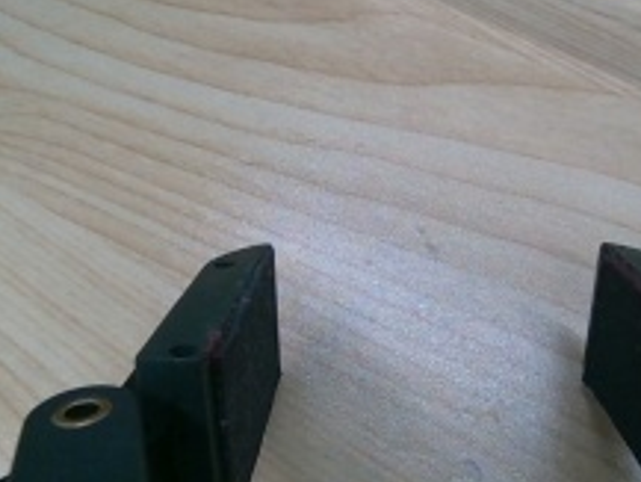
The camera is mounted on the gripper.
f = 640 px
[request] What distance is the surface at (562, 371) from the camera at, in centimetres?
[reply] 10.8
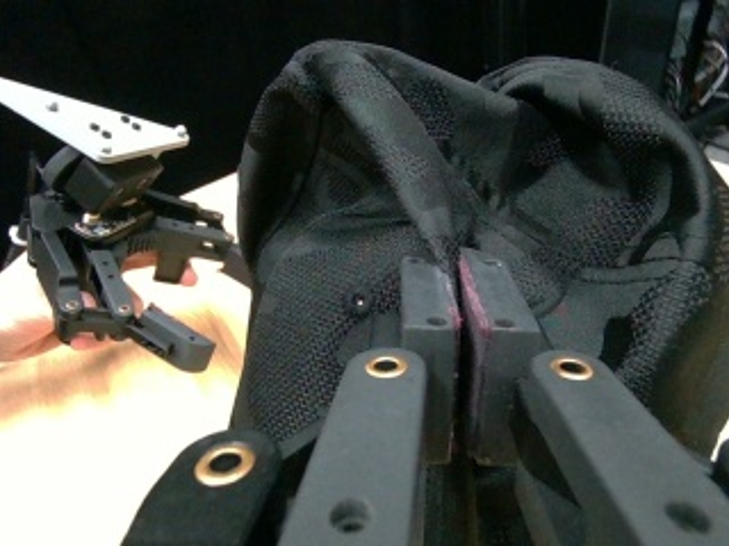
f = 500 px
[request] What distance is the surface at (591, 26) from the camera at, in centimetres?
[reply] 135.0
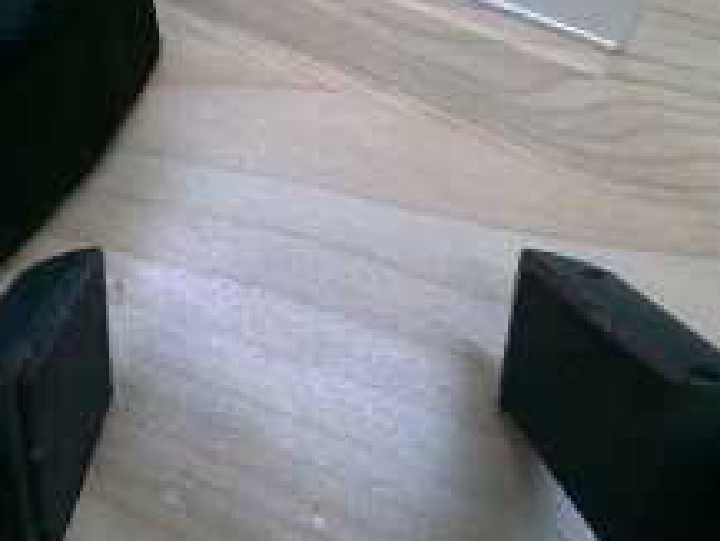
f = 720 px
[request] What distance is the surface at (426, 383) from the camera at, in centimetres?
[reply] 11.5
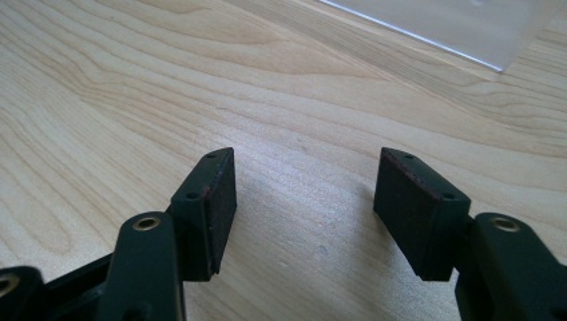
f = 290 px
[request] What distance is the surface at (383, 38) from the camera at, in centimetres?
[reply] 15.8
